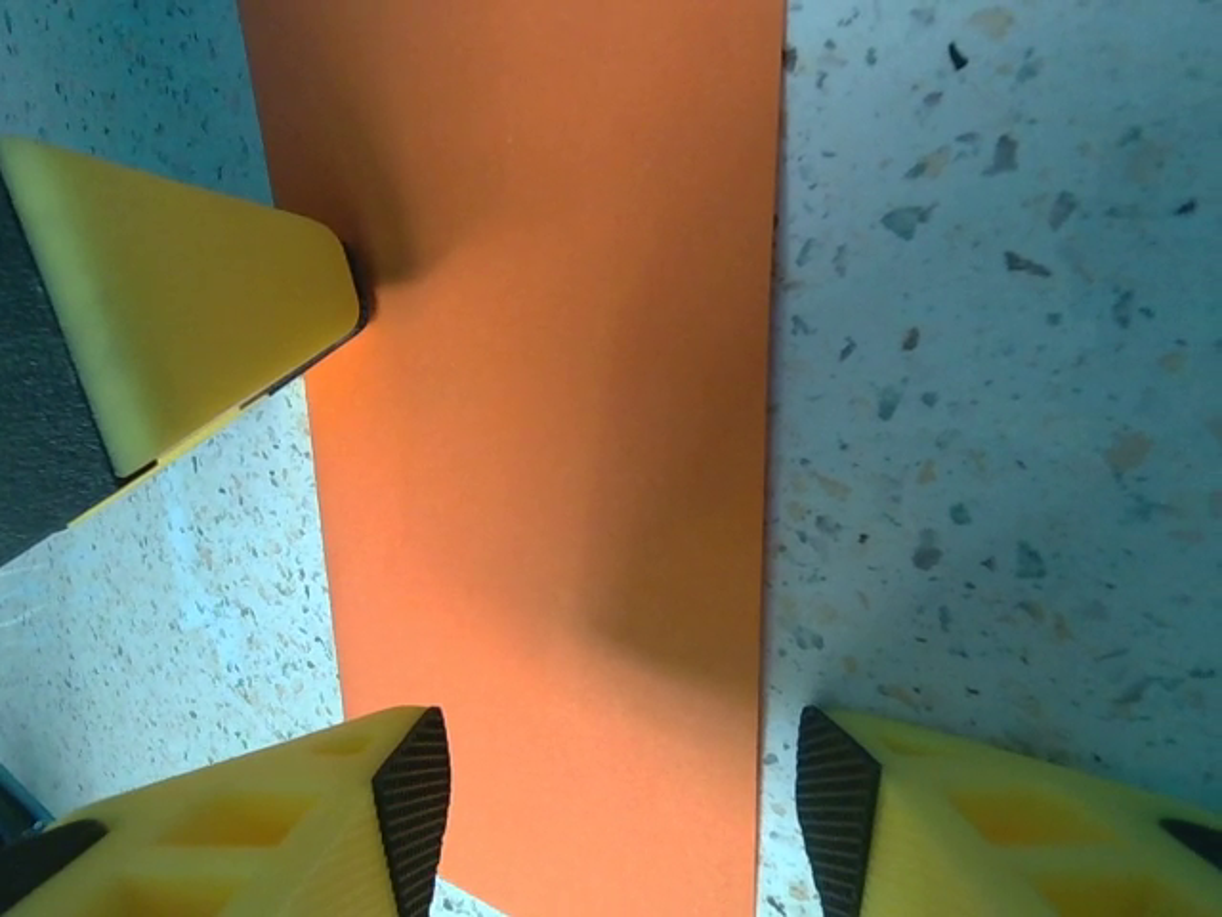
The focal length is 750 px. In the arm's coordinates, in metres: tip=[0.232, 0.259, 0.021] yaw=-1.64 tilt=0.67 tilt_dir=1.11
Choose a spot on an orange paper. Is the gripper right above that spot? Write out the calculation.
Orange paper: at (545, 172)
Going straight down, the gripper lands at: (682, 698)
Gap right in the picture: about -0.021 m
Gap up in the picture: about 0.071 m
Picture right, in the arm's axes = (cos(yaw), sin(yaw)) = (cos(-1.64), sin(-1.64)) = (-0.069, -0.998)
Picture up, in the arm's axes = (-sin(yaw), cos(yaw)) = (0.998, -0.069)
Move = gap right * picture right + gap up * picture up = -0.021 * (-0.069, -0.998) + 0.071 * (0.998, -0.069) = (0.072, 0.016) m
New position = tip + move = (0.232, 0.259) + (0.072, 0.016) = (0.304, 0.275) m
Distance to move = sqrt(0.072^2 + 0.016^2) = 0.074 m
Lined up (within 0.02 m)? 0.074 >= 0.02, so no
